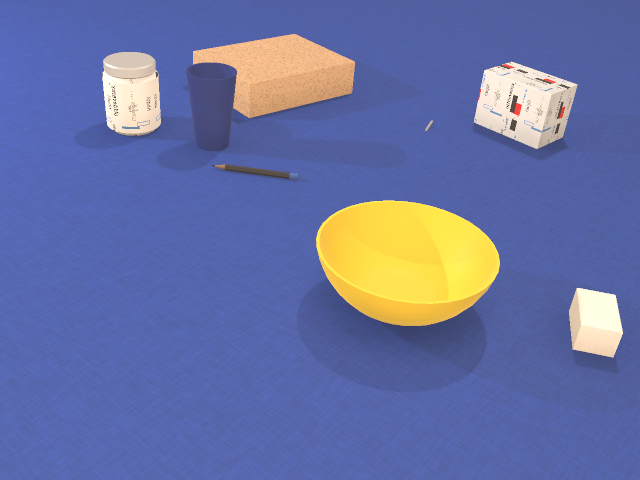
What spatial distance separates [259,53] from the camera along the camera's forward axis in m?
1.132

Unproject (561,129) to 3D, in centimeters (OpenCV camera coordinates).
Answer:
(36.1, -16.5, 105.6)

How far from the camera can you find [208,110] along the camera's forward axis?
912 millimetres

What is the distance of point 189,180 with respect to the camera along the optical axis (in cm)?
87.8

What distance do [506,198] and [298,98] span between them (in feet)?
1.220

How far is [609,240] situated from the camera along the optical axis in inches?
32.67

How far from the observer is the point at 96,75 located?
1148mm

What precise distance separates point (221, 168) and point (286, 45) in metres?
0.363

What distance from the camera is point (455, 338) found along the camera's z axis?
66.2 centimetres

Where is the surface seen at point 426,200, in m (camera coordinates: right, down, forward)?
(0.133, -0.049, 0.879)

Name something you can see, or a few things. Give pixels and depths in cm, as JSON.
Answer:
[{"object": "box", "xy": [282, 73], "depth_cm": 106.3}]

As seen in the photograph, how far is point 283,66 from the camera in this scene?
1.089 m

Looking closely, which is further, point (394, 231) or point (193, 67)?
point (193, 67)

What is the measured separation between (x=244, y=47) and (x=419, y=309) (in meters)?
0.692

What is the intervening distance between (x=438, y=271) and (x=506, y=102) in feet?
1.371

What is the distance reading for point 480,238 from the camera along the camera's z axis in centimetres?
70.4

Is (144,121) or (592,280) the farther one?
(144,121)

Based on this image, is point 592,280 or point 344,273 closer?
point 344,273
